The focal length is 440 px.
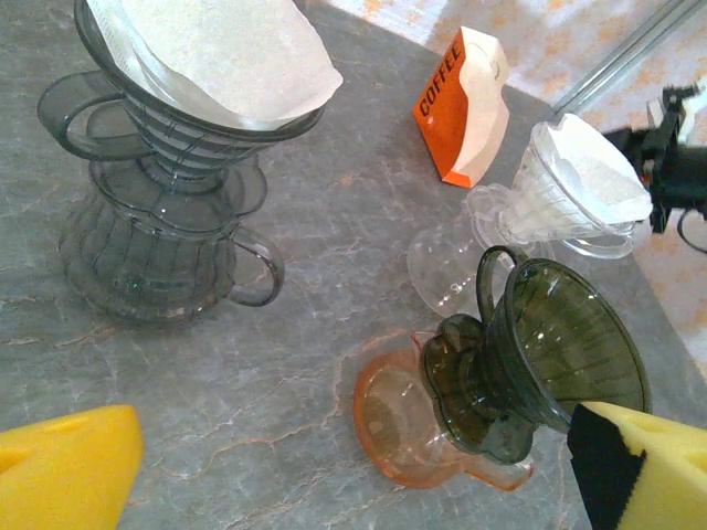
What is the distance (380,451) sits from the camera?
0.313 m

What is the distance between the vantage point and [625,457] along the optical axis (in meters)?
0.075

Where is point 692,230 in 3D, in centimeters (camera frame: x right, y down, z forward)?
(56.6, -5.9, 70.8)

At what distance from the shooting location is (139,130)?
0.643 ft

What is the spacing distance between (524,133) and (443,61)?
0.970 feet

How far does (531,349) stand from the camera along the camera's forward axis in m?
0.279

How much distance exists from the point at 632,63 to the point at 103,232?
94.6cm

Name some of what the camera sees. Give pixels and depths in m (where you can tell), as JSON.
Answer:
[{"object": "clear stand", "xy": [453, 271]}, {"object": "orange server", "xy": [403, 436], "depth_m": 0.331}, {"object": "grey server", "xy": [145, 260], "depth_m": 0.241}]

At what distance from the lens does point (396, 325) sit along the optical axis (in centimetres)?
39.2

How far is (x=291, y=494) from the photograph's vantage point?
278 mm

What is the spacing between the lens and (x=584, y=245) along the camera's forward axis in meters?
0.341

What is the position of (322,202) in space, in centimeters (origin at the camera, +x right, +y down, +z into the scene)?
(-2.5, -6.2, 42.3)

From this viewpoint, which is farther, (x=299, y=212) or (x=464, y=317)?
(x=299, y=212)

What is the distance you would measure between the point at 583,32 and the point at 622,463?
0.910 meters

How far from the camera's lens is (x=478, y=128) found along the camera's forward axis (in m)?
0.503

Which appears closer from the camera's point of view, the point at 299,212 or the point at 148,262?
the point at 148,262

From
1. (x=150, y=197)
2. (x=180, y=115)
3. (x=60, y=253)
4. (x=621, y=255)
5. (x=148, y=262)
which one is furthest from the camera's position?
(x=621, y=255)

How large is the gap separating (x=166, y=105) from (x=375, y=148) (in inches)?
14.66
